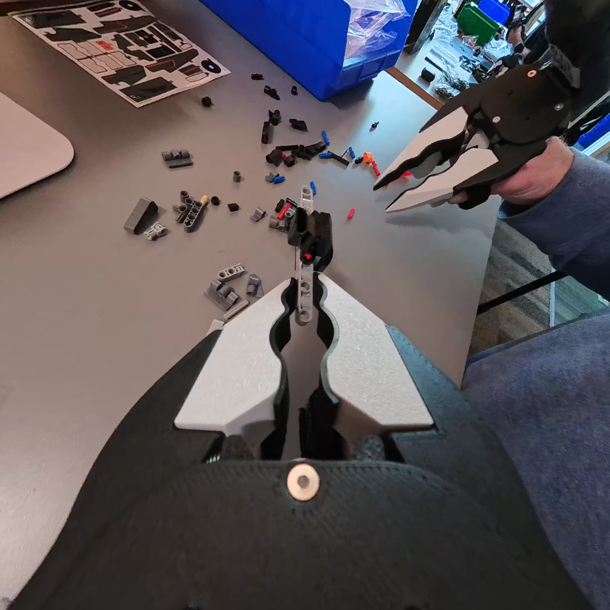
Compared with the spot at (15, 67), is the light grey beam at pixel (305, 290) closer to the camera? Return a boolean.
true
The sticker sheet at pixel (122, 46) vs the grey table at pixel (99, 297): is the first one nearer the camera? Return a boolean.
false
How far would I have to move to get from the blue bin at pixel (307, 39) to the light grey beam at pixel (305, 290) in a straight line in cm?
39.4 cm
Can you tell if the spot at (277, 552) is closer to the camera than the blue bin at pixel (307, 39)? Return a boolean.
true
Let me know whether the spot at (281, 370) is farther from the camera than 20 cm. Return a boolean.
false
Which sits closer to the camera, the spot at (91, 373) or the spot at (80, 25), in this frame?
the spot at (91, 373)
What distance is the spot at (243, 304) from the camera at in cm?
20.7 cm
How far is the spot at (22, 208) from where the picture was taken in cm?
18.7 cm
